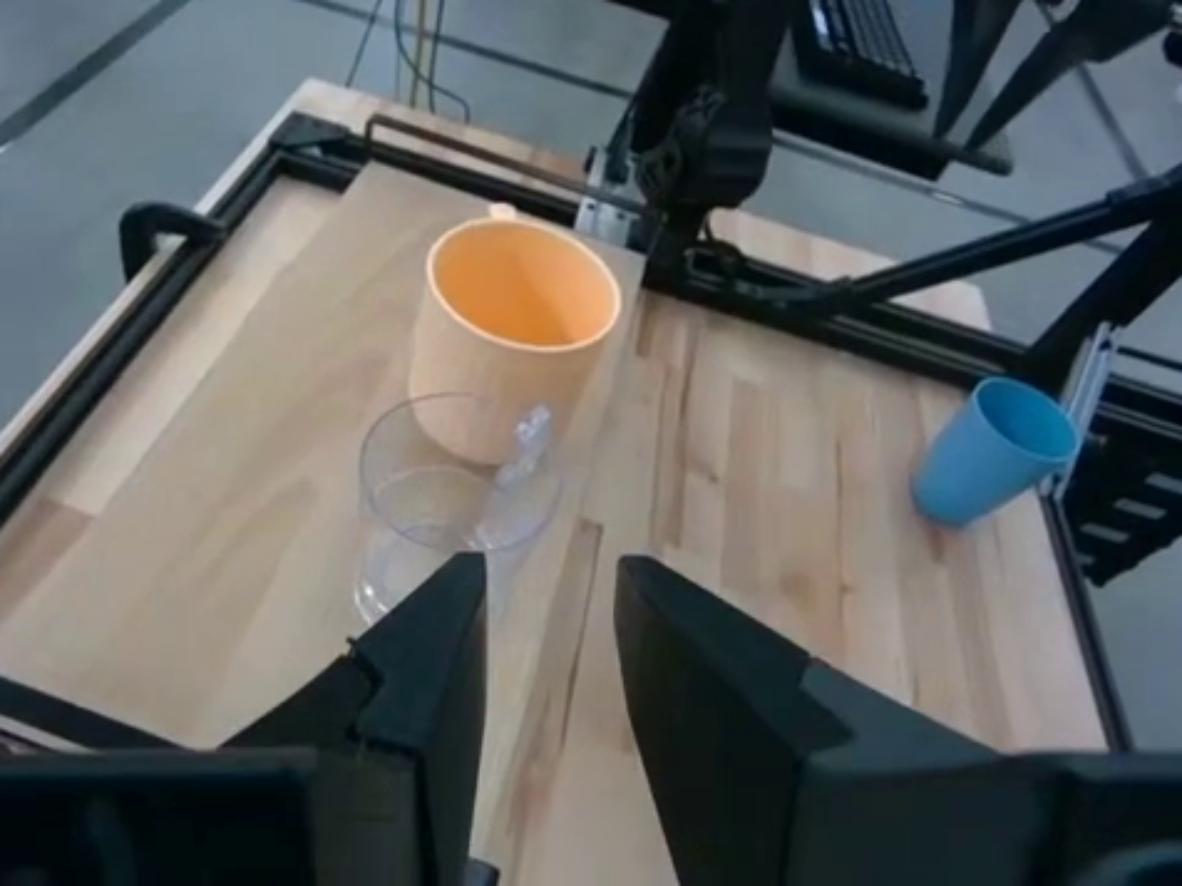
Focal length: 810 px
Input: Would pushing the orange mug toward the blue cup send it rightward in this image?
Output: yes
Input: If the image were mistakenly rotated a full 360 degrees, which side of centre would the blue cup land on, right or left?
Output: right
